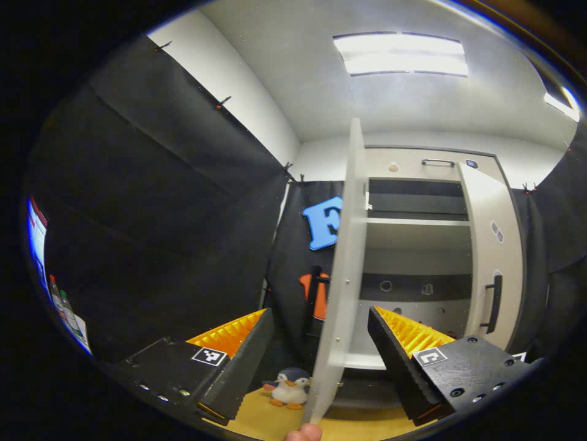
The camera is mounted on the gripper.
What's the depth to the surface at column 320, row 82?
160.5 cm
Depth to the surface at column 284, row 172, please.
139.0 cm
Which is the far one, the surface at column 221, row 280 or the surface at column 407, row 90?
The surface at column 407, row 90
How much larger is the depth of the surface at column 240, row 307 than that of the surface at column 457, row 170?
55.0 cm
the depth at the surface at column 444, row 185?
48.6 cm
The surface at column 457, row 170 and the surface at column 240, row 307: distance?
125.7 cm
